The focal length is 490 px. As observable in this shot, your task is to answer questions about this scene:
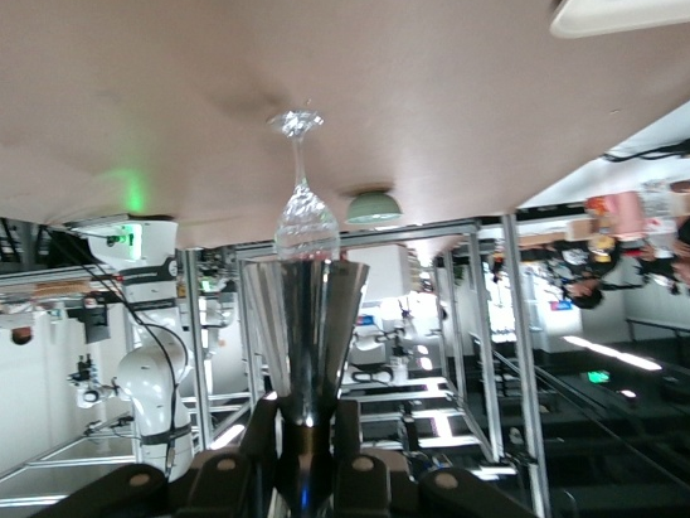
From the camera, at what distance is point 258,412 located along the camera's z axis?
0.489ft

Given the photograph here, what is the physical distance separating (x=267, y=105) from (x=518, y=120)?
0.361m

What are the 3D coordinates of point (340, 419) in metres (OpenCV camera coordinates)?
(-0.001, 0.048, 0.145)

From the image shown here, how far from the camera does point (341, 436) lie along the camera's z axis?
135mm

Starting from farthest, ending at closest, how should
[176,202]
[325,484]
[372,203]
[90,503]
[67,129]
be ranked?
[372,203]
[176,202]
[67,129]
[325,484]
[90,503]

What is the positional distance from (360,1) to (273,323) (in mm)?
299

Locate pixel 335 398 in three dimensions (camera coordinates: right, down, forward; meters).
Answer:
(-0.003, 0.042, 0.147)

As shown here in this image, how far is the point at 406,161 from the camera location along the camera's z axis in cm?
85.7

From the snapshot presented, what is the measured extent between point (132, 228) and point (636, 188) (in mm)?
1471

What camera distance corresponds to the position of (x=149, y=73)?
429 mm

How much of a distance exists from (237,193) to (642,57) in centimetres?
69.2

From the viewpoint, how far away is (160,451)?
1.047m

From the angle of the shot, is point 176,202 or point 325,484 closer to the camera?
point 325,484

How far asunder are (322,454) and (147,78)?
40.7 centimetres

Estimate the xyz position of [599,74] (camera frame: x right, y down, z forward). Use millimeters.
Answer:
(285, -205, 547)

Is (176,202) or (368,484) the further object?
(176,202)

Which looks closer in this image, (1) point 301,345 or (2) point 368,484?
(2) point 368,484

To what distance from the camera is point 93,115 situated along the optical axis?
502mm

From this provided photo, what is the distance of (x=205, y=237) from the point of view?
154.7cm

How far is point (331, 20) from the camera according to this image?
1.235 ft

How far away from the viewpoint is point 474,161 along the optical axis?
0.916 m

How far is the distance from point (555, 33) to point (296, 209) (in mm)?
332

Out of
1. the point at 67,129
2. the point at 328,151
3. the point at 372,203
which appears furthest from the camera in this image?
the point at 372,203
